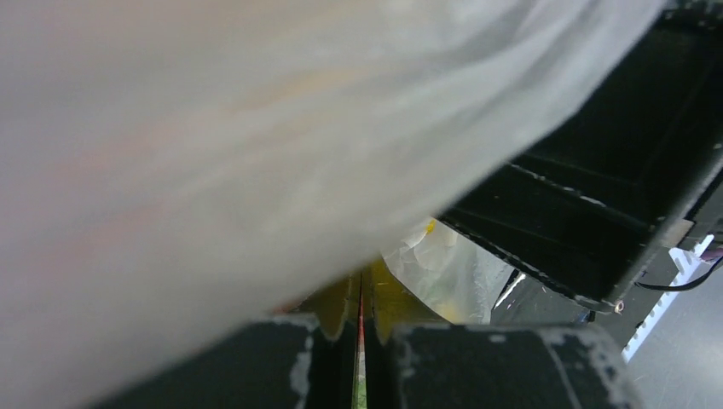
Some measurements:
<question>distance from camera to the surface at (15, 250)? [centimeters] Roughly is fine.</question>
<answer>It's roughly 12 cm from the lens.</answer>
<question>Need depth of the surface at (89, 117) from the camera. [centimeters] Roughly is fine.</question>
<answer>About 13 cm from the camera.</answer>
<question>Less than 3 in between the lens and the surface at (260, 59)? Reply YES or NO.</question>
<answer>NO.</answer>
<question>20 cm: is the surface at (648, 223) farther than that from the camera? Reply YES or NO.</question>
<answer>NO.</answer>
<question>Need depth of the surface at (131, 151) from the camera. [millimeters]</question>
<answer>It's 132 mm away.</answer>
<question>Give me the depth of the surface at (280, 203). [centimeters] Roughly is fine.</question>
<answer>14 cm or so.</answer>
